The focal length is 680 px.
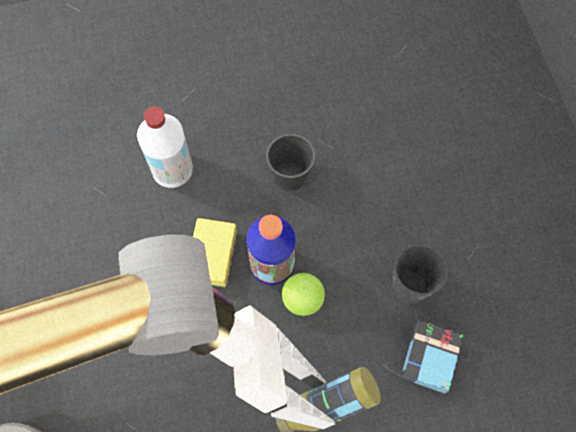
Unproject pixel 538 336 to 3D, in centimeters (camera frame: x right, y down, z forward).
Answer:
(37.5, 18.1, 103.6)

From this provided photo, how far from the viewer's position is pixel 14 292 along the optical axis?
1.052m

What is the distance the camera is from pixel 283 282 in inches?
41.85

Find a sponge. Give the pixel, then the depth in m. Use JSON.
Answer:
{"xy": [217, 248], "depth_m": 1.043}

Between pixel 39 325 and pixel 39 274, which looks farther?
pixel 39 274

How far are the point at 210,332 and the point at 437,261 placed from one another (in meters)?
0.446

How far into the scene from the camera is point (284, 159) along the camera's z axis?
1125 mm

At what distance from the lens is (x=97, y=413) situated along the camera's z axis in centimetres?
98.6

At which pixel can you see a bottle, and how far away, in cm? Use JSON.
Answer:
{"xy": [271, 249], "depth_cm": 93.6}

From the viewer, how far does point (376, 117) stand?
1173 mm

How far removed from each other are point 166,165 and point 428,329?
46.7cm

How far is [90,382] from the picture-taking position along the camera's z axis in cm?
100.2

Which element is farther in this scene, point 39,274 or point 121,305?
point 39,274

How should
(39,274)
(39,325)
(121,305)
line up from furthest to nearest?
(39,274) > (121,305) > (39,325)

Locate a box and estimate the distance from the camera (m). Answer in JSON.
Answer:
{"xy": [432, 357], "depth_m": 0.994}

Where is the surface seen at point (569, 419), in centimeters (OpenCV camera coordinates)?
(40.2, 29.1, 99.3)

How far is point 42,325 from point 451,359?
613mm

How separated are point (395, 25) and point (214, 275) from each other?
0.575 meters

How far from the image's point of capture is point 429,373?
38.78 inches

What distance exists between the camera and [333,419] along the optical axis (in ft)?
2.892
